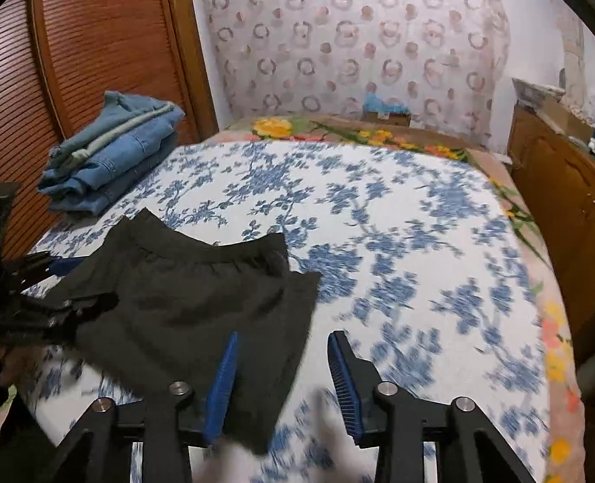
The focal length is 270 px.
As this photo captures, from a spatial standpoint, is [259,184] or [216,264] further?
[259,184]

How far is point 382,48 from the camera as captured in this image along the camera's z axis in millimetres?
1467

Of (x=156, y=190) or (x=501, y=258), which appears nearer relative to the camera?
(x=501, y=258)

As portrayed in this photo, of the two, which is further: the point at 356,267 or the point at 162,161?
the point at 162,161

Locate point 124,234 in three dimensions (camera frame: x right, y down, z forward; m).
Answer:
(-0.165, -0.011, 0.225)

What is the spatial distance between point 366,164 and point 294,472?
0.34 m

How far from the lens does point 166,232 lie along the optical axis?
0.778 ft

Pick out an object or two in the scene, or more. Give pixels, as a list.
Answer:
- slatted wooden door (80, 59)

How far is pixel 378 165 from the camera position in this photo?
13.57 inches

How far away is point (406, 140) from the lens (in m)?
1.14

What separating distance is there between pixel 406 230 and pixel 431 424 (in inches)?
7.96

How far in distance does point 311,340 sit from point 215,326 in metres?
0.06

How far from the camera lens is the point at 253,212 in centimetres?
28.1

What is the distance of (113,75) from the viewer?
2.450ft

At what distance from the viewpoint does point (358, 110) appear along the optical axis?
1.82 metres

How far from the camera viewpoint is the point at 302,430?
4.85 inches

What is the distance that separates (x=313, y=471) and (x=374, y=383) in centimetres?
7.7

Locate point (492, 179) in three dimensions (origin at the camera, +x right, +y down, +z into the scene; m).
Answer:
(0.784, -0.273, 0.877)
